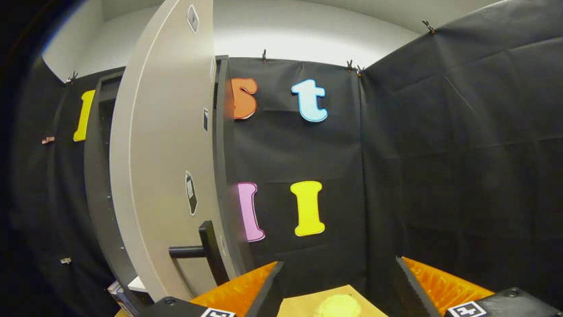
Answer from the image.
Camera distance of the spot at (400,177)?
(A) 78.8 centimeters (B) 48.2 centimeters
A

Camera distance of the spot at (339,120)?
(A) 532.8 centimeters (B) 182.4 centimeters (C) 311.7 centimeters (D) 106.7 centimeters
D

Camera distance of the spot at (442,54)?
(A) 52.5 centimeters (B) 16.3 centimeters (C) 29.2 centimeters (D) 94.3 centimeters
A

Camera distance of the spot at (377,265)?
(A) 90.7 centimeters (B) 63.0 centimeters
A

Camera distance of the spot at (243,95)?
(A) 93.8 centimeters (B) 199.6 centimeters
A

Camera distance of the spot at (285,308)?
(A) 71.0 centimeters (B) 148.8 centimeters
A

